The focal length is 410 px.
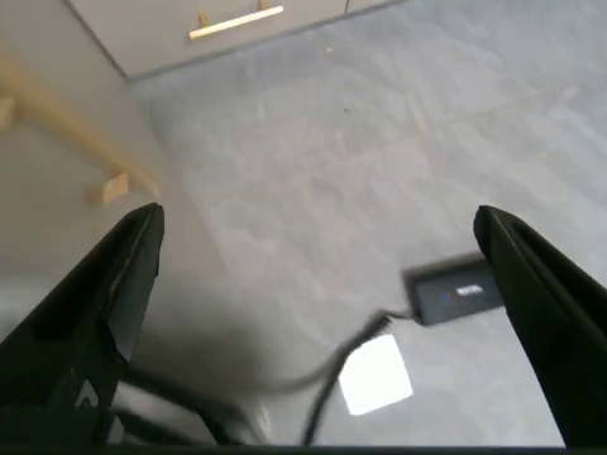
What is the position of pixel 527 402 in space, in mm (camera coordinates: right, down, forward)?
(423, 331, 790)

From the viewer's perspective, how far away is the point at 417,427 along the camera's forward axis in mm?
782

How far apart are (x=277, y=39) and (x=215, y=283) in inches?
19.84

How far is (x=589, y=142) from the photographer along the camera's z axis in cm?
85.0

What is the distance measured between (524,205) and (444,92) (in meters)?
0.276

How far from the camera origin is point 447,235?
0.822 m

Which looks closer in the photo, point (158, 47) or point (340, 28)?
point (158, 47)

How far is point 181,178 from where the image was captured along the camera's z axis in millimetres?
803

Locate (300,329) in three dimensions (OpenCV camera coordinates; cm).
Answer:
(-0.7, 19.4, 79.0)

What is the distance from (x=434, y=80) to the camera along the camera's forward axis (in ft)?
2.798

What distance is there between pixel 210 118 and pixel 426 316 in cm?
56.9

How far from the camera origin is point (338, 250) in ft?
2.656

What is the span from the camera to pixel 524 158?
84.3 cm

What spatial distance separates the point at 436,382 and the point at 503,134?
1.676 feet

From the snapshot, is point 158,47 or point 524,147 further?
point 524,147

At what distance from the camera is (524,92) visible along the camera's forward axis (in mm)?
861

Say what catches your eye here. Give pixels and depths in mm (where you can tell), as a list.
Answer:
- gold door handle (51,114)
- small black box (459,291): 795 mm
